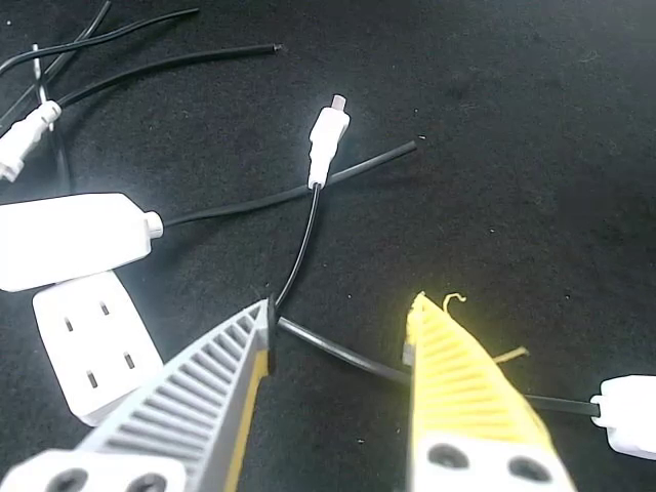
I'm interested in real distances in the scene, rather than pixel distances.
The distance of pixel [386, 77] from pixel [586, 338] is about 18 cm.
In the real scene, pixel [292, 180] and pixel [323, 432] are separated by 12 cm, point to point.
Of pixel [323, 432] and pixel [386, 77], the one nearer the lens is pixel [323, 432].
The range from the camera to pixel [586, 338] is 21 cm.
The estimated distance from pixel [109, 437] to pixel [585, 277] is 22 cm.
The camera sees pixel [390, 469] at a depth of 17 cm.
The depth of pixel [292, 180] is 23 cm.
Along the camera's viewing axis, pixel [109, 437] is 8 cm out.
